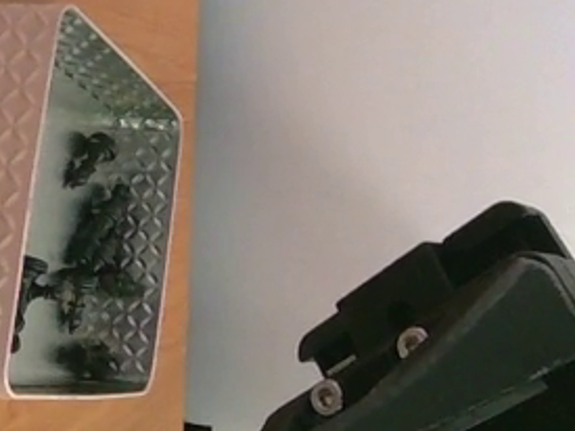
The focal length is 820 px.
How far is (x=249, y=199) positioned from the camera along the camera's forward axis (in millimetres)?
753

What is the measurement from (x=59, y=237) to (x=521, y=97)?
1.396 ft

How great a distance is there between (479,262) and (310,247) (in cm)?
57.1

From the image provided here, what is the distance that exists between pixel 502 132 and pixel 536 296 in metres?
0.59

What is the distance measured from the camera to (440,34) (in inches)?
28.01

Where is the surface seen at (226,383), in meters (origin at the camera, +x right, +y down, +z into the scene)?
(-0.057, 0.159, 0.773)

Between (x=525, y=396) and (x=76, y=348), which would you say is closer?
(x=525, y=396)

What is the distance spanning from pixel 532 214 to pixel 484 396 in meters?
0.06

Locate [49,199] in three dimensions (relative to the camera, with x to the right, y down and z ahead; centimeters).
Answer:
(-13.0, -0.8, 44.4)

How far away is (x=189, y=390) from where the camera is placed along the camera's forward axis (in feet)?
2.56

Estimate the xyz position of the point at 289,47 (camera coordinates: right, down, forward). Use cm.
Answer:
(0.2, -15.0, 73.5)

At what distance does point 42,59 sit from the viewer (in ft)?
1.12

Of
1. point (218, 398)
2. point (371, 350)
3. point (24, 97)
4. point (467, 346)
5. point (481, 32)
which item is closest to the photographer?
point (467, 346)

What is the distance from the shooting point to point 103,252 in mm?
485

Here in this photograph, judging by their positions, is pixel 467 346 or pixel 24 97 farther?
pixel 24 97

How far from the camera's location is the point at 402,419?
0.11 meters

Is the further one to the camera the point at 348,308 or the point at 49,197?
the point at 49,197

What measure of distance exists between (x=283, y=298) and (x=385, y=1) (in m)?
0.28

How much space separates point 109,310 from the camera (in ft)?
1.62

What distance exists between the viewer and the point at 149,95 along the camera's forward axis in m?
0.46

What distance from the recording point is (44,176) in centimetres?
43.7

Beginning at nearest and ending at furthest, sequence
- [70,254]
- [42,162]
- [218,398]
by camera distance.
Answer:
[42,162] < [70,254] < [218,398]
